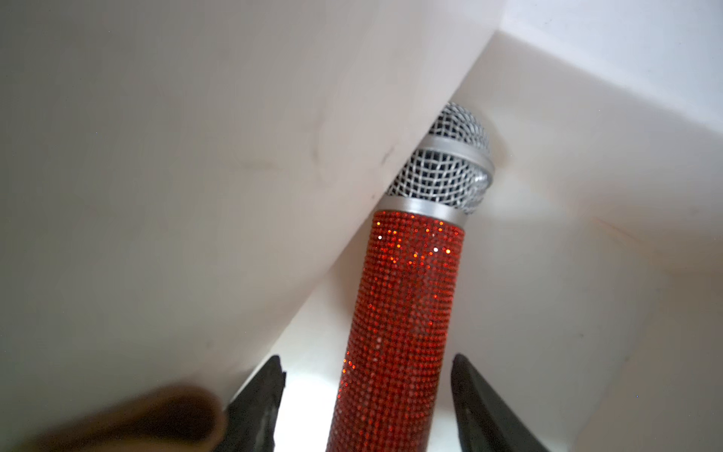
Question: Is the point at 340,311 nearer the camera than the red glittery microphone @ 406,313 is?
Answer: No.

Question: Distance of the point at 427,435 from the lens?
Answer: 9.3cm.

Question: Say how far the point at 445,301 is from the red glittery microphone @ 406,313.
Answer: 1.6cm.

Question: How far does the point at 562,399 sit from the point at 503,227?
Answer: 7.9cm.

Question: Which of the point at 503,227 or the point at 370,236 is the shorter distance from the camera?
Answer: The point at 370,236.

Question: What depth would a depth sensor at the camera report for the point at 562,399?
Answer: 11.9cm.

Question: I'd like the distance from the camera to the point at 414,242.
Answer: 9.3cm.

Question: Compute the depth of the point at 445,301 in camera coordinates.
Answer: 9.5cm.

